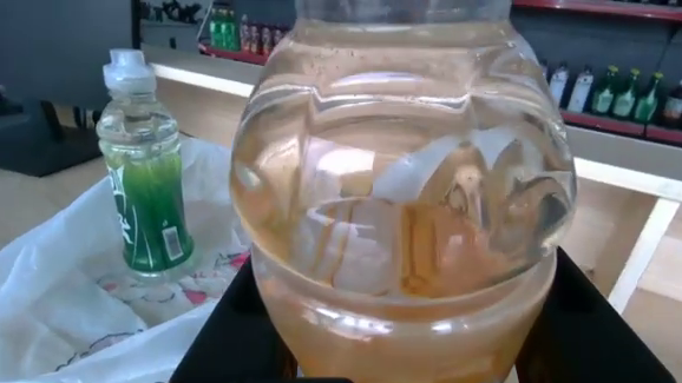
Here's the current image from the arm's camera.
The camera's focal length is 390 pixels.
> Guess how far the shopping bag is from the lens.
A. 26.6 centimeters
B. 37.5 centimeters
B. 37.5 centimeters
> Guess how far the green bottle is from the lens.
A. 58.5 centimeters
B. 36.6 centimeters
B. 36.6 centimeters
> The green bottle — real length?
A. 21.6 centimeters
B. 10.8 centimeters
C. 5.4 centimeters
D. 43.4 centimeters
A. 21.6 centimeters
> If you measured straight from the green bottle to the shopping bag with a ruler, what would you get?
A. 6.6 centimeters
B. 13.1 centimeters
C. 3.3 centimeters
B. 13.1 centimeters
